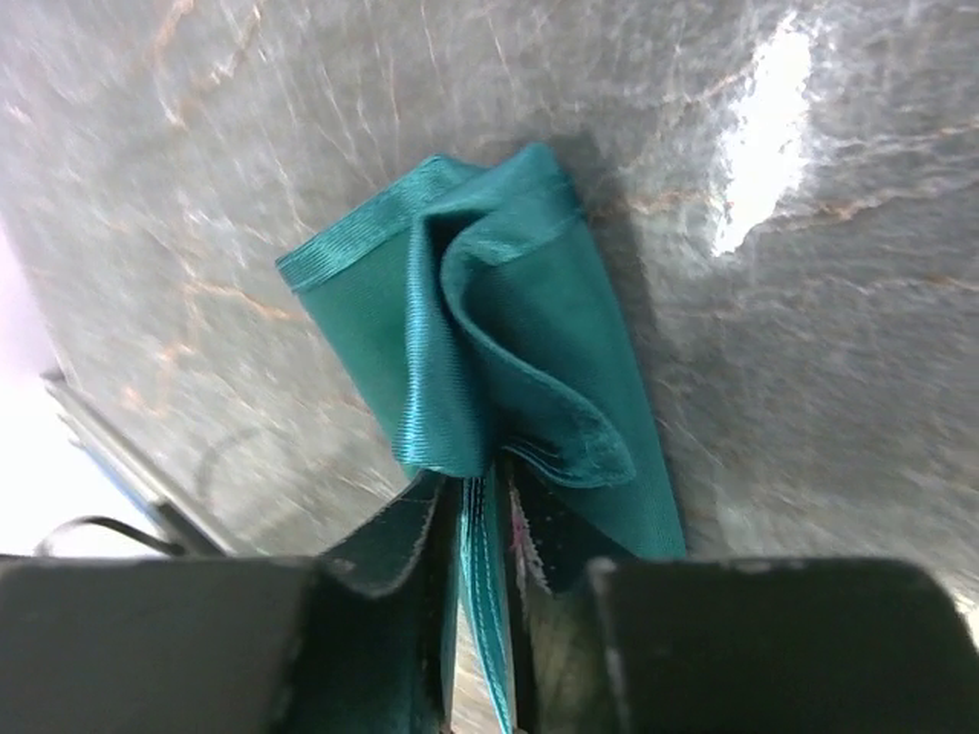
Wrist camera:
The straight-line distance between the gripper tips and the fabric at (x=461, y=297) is 5.2 centimetres.
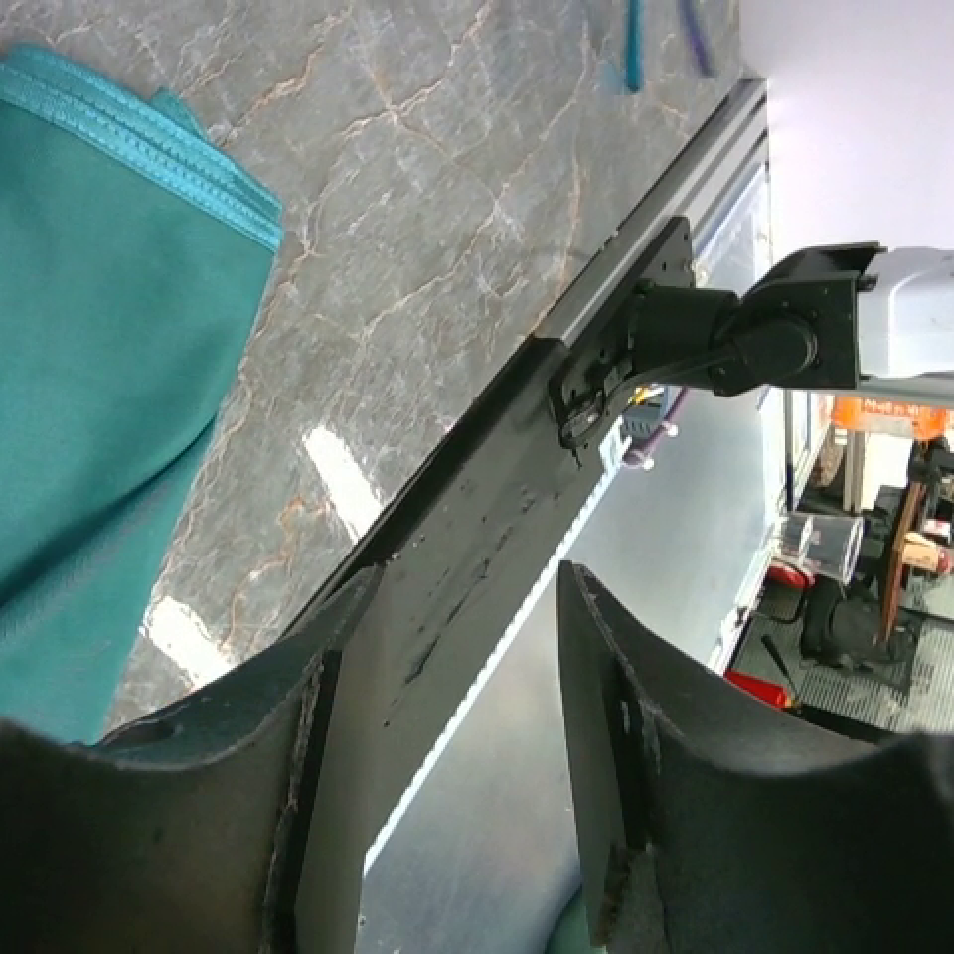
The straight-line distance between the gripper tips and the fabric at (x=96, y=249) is 13.6 centimetres.
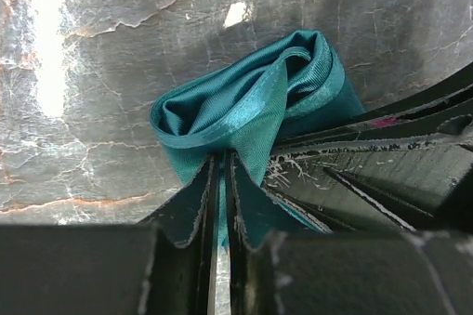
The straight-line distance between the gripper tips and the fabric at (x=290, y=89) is 4.0 centimetres.
